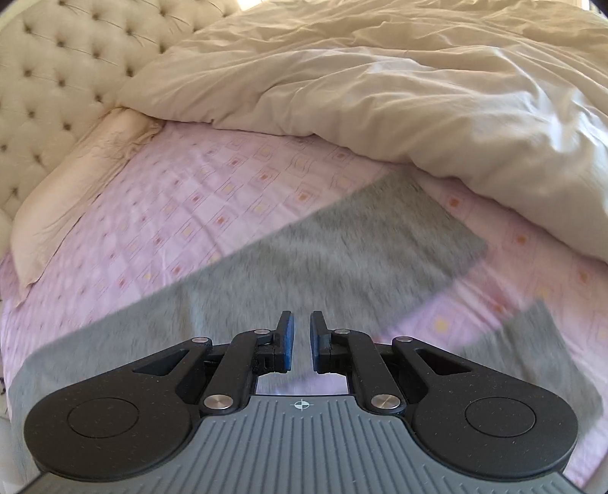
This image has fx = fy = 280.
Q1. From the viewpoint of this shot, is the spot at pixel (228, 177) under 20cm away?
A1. no

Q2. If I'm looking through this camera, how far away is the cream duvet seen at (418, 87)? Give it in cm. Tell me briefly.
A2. Along the camera's viewing axis, the cream duvet seen at (418, 87) is 24.4cm out.

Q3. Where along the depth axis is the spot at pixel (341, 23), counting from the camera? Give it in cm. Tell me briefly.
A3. The camera is separated from the spot at pixel (341, 23) by 44.5cm.

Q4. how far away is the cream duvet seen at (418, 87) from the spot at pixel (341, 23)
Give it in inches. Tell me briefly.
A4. Between the spot at pixel (341, 23) and the cream duvet seen at (418, 87), the distance is 14.6in.

